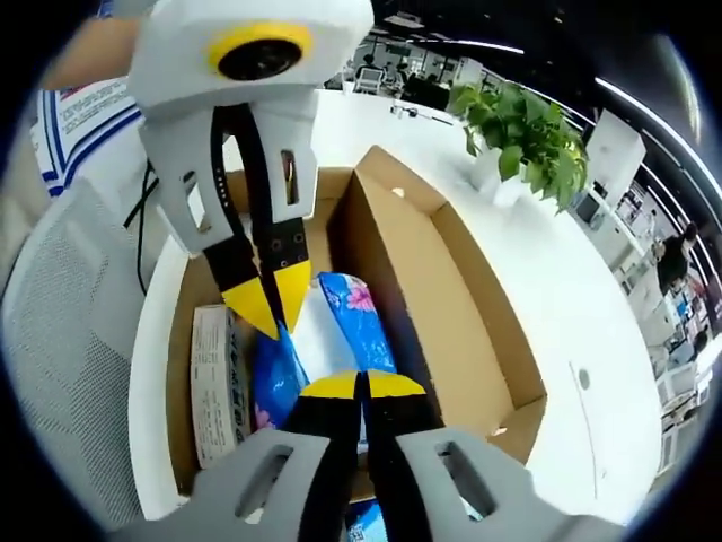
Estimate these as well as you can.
Estimate depth: the point at column 341, row 285. Reply in plain English.
=> The point at column 341, row 285 sits 172 mm from the camera.
Is the separation between the point at column 437, row 280 and the camera under 350 mm?
=> yes
Distance from camera: which is greater, the point at column 388, row 145 or the point at column 335, row 239? Reply in plain English.
=> Looking at the point at column 388, row 145 and the point at column 335, row 239, the one further back is the point at column 388, row 145.
Of the point at column 487, row 295 and the point at column 265, row 418, which is a longer way from the camera? Reply in plain English.
=> In this photo, of the point at column 487, row 295 and the point at column 265, row 418, the more distant one is the point at column 487, row 295.
Estimate the distance from the camera to the point at column 474, row 288. Reply in plain English.
=> Along the camera's viewing axis, the point at column 474, row 288 is 266 mm out.
If I drew a straight line from the point at column 474, row 288 to the point at column 437, row 280, how long would it be? Reply in plain English.
=> The point at column 437, row 280 lies at a distance from the point at column 474, row 288 of about 80 mm.
how far is the point at column 487, row 295 from the point at column 388, row 145 in real life
Reply in plain English.
=> distance from the point at column 388, row 145 to the point at column 487, row 295 is roughly 504 mm
Between the point at column 341, row 285 and the point at column 335, row 239, how far is it? Reply in plain English.
=> The Euclidean distance from the point at column 335, row 239 to the point at column 341, row 285 measures 138 mm.
